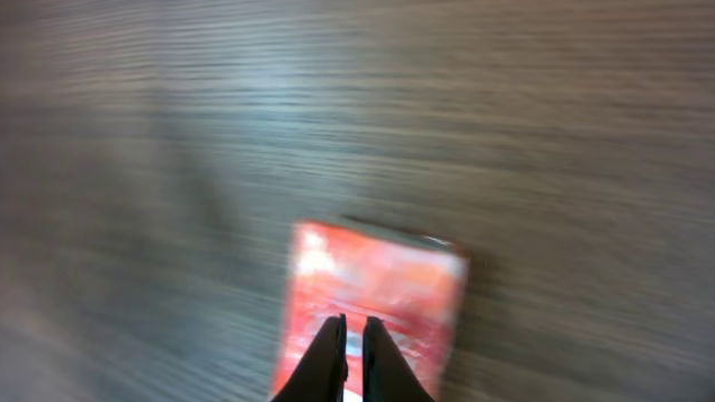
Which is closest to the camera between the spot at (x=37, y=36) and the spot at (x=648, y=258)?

spot at (x=648, y=258)

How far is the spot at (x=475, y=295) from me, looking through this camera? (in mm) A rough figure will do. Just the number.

127

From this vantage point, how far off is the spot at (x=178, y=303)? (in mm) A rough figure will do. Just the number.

180

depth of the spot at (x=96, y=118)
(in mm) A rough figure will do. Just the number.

200

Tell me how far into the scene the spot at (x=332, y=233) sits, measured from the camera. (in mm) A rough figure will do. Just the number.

142

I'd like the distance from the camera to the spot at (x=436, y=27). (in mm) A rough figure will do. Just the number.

129

